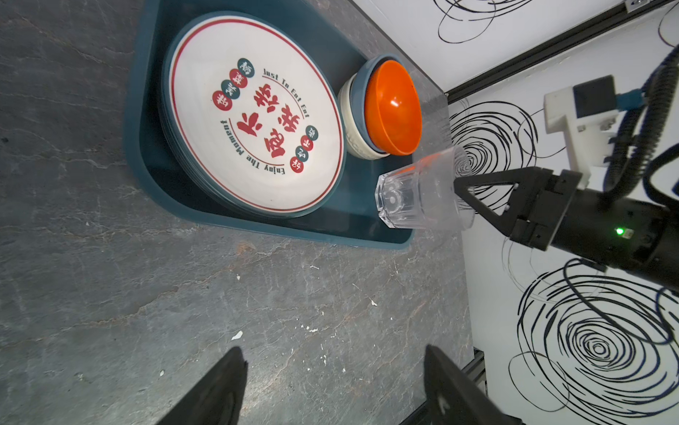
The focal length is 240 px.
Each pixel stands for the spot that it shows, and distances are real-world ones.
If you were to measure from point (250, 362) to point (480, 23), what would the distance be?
2.544 feet

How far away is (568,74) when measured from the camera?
0.62 meters

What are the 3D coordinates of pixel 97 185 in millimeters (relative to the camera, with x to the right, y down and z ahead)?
(-191, -20, 190)

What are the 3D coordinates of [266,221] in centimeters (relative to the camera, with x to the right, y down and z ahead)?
(-7.5, 0.9, 25.1)

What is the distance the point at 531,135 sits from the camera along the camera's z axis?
2.174 ft

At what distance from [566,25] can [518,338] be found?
0.73 m

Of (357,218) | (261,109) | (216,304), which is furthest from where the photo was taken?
(357,218)

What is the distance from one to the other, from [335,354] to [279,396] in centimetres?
8.8

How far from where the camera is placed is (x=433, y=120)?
2.185 feet

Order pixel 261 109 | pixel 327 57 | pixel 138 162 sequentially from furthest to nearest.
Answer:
pixel 327 57 → pixel 261 109 → pixel 138 162

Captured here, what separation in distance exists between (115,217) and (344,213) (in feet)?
0.85

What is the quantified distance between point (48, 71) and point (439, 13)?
2.154 ft

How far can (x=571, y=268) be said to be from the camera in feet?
1.90

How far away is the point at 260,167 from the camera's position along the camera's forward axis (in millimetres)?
258

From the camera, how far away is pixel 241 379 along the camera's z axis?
0.09 meters

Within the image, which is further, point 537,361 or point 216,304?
point 537,361

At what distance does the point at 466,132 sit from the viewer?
0.78 metres

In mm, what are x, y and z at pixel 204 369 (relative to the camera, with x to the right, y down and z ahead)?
(-125, 135, 221)

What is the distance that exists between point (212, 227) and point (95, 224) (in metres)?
0.09

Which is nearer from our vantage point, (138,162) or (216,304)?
(138,162)

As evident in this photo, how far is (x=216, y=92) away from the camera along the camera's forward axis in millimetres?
238

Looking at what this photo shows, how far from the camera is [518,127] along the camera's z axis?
0.68 m

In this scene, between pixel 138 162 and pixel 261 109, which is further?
pixel 261 109
